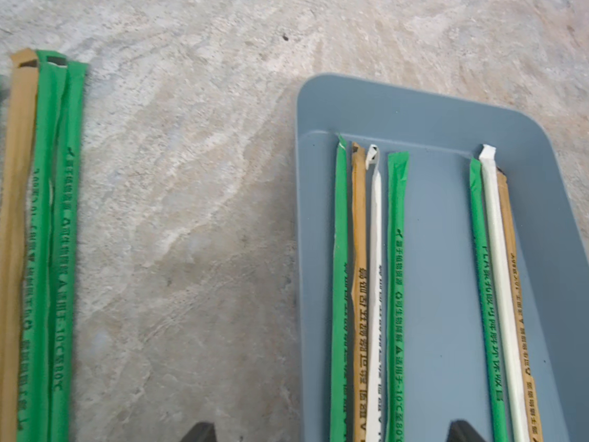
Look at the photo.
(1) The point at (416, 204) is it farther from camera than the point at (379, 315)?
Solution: yes
